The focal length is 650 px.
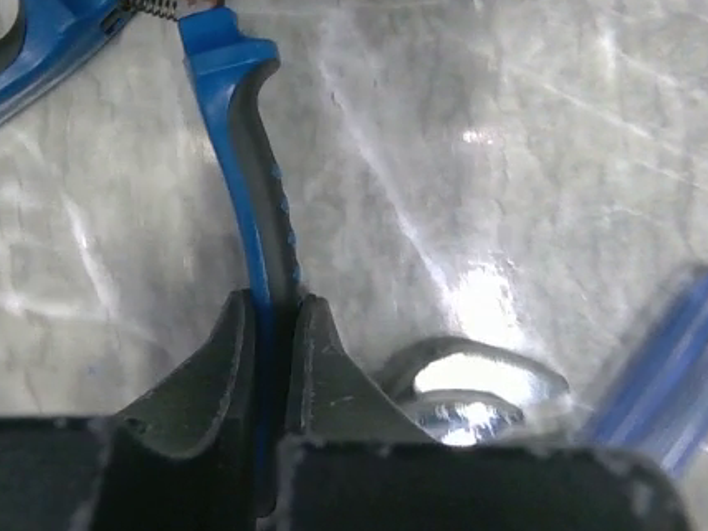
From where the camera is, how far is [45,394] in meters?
0.15

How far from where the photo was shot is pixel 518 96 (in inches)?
6.27

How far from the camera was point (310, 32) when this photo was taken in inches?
5.97

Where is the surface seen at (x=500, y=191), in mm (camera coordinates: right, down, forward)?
(36, -18, 160)

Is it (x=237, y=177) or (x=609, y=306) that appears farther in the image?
(x=609, y=306)

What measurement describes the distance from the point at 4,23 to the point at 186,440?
4.78 inches

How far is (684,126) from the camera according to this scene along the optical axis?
165 mm

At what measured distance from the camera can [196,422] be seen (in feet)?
0.25

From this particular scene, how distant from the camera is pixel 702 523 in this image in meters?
0.17

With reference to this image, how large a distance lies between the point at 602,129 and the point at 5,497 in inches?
6.30

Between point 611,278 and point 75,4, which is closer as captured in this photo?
point 75,4

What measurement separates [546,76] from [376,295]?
68 mm

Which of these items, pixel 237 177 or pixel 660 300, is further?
pixel 660 300

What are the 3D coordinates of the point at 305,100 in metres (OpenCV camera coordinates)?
(-0.012, -0.040, 0.153)

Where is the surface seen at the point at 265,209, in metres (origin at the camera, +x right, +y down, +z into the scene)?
(-0.019, -0.012, 0.135)

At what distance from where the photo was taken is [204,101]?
0.427 ft

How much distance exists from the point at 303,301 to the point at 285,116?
0.05 meters

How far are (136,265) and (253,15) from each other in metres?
0.07

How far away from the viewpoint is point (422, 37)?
0.15 m

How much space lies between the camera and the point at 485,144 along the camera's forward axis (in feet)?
0.52

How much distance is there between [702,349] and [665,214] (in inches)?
1.34
